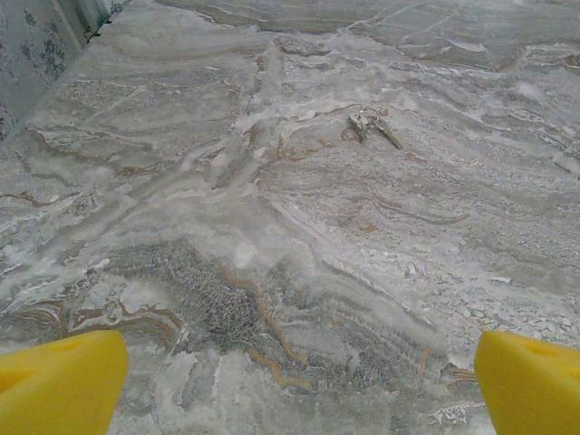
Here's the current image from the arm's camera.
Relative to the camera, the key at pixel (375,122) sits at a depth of 241 mm.
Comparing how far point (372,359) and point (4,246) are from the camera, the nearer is point (372,359).
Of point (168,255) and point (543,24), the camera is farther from point (543,24).
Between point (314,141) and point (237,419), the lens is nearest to point (237,419).
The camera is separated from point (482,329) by 154 mm.
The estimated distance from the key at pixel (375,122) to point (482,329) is 145 mm.
